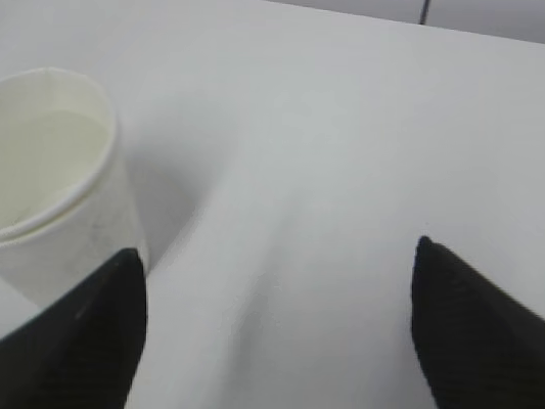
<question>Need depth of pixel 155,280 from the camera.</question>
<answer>Around 0.238 m</answer>
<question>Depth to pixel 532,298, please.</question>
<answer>Around 0.221 m</answer>
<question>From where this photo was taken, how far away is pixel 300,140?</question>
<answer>Around 0.287 m</answer>
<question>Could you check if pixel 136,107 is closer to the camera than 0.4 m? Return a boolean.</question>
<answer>True</answer>
